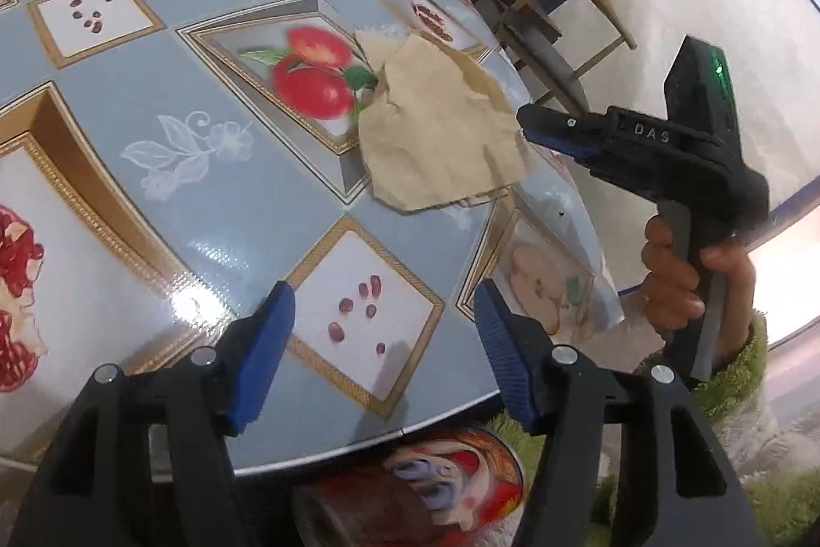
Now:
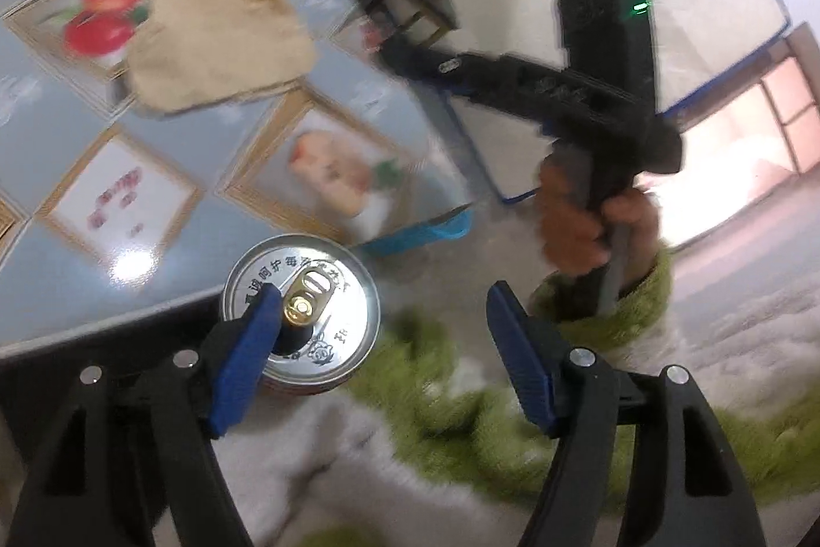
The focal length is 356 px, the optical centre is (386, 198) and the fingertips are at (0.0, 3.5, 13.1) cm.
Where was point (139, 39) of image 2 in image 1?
[374, 117]
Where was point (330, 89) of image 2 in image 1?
[533, 197]
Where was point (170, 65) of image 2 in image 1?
[408, 156]
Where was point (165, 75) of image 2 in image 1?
[404, 167]
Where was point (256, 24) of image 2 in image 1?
[479, 118]
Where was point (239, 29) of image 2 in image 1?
[465, 122]
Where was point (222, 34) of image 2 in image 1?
[452, 126]
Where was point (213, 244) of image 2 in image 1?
[454, 368]
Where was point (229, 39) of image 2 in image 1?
[458, 132]
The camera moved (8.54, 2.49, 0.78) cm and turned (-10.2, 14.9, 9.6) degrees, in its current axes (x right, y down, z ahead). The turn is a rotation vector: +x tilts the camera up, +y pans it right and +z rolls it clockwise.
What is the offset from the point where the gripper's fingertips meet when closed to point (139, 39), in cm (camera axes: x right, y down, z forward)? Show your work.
In image 1: (374, 117)
Lens distortion: too large to triangulate
Estimated depth ≈ 15.6 cm
Right of the camera ≈ -14.5 cm
Down from the camera ≈ -9.3 cm
Offset = (right, down, depth) − fingertips = (-14.5, -9.3, 15.6) − (0.0, 3.5, 13.1) = (-14.5, -12.8, 2.5) cm
If I closed now, would that point be between the fingertips? no
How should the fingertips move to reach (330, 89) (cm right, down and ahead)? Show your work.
In image 1: (533, 197)
Lens distortion: too large to triangulate
Estimated depth ≈ 28.6 cm
Right of the camera ≈ -4.7 cm
Down from the camera ≈ -9.1 cm
Offset = (right, down, depth) − fingertips = (-4.7, -9.1, 28.6) − (0.0, 3.5, 13.1) = (-4.7, -12.6, 15.5) cm
If I closed now, would that point be between the fingertips? no
